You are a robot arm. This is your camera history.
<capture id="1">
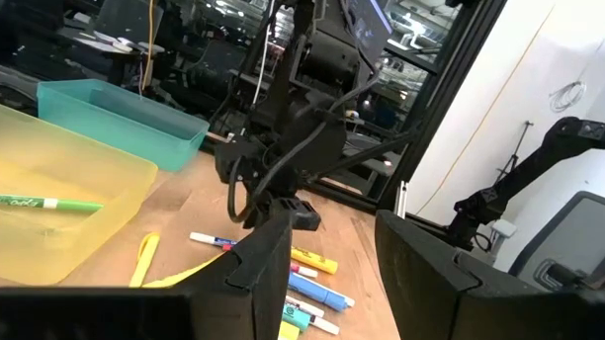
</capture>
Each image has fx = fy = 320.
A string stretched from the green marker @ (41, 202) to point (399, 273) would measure 0.41 metres.
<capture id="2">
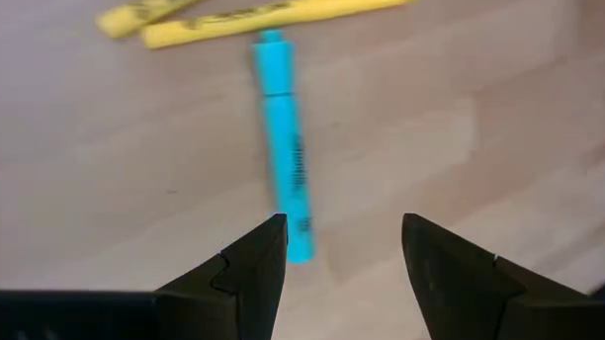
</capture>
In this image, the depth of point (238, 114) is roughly 0.16 metres.
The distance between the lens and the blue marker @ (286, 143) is 0.16 metres.
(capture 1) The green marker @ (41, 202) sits 0.35 metres from the camera.
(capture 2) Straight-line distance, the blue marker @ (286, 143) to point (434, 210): 0.13 metres.
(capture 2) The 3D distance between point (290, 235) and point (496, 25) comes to 0.19 metres.
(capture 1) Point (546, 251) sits 0.86 metres from the camera.
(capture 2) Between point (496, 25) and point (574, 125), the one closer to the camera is point (496, 25).
